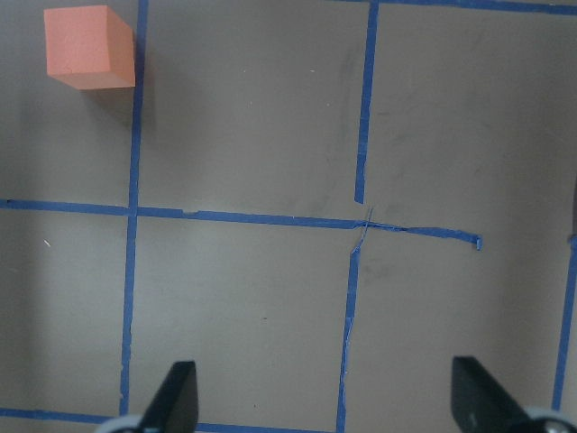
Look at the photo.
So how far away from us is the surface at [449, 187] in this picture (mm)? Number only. 447
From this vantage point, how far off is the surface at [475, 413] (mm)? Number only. 127
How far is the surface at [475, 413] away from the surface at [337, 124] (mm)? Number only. 354
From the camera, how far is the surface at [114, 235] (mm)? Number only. 456
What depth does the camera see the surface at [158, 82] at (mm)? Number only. 444
